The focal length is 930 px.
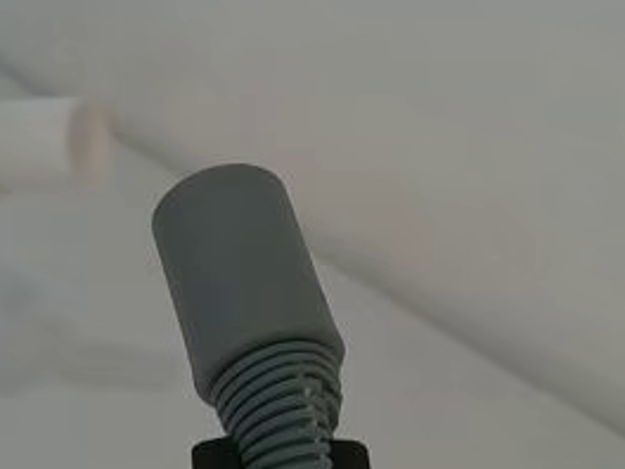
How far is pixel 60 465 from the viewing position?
1.187 ft

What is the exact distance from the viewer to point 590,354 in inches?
16.40

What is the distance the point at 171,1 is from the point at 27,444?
25.0cm

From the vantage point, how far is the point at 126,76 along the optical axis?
1.808 ft

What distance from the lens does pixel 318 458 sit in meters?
0.154

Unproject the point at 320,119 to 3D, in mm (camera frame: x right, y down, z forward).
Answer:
(3, -55, 471)

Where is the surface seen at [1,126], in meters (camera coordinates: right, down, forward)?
(-0.070, -0.024, 0.208)

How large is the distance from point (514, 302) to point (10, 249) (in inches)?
10.04

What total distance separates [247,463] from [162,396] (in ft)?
0.826

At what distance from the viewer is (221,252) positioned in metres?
0.175

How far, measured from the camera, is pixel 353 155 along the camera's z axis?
46.6cm

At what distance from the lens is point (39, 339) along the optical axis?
424 mm

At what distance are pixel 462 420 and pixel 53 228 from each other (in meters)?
0.240

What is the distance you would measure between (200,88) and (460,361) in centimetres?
20.7

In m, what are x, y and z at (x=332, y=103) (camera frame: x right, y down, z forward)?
(0.009, -0.062, 0.462)

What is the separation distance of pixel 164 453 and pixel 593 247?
19.7 centimetres

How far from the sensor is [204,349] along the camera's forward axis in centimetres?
16.8

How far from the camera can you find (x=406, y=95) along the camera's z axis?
433 millimetres
